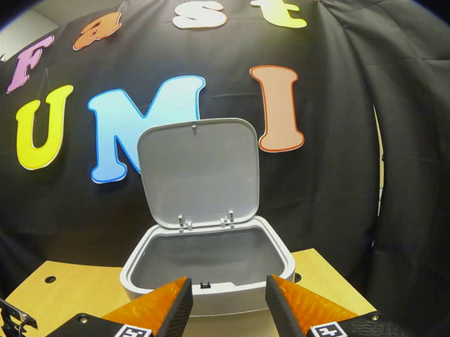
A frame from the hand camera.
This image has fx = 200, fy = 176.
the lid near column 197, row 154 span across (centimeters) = 18.0
